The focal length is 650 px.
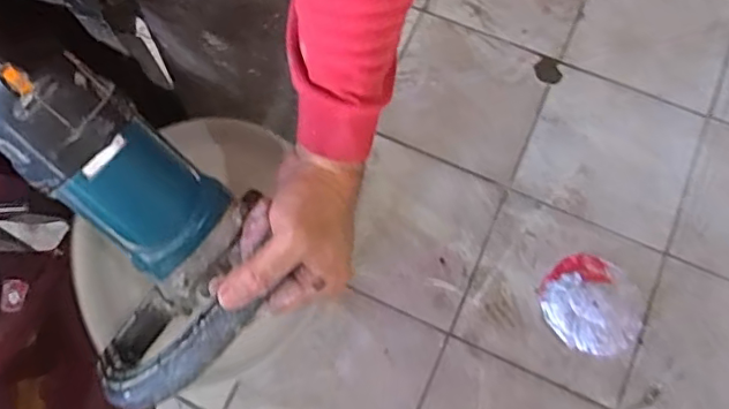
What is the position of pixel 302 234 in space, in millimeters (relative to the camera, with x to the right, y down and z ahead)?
(-41, 19, 420)

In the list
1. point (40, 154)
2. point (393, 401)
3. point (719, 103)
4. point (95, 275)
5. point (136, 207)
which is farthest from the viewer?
point (719, 103)

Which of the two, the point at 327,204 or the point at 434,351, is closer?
the point at 327,204

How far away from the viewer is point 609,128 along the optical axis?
1257 mm

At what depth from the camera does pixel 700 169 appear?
1257mm

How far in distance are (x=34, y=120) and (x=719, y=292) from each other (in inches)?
46.25

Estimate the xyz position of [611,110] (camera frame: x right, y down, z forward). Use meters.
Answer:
(0.467, -0.182, 1.269)

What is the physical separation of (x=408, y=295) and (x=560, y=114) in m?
0.462

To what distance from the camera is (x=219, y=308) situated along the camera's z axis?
427mm

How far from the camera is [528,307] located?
1185 mm

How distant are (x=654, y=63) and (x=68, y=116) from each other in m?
1.221

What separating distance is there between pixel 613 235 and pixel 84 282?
0.963 m

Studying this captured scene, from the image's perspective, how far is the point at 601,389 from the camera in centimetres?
115.3

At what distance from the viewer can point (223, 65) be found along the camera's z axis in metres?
0.594

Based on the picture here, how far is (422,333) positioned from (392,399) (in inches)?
4.78

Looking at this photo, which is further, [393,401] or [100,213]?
[393,401]

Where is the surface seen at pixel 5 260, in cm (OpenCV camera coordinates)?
(-30.7, 4.8, 53.6)

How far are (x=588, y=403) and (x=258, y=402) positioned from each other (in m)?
0.555

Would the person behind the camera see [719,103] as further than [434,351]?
Yes

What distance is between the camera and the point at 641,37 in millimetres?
1343

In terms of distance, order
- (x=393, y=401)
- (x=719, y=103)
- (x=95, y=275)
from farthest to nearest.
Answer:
(x=719, y=103), (x=393, y=401), (x=95, y=275)

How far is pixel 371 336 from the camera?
3.810 ft

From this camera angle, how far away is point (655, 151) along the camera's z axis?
4.095 ft
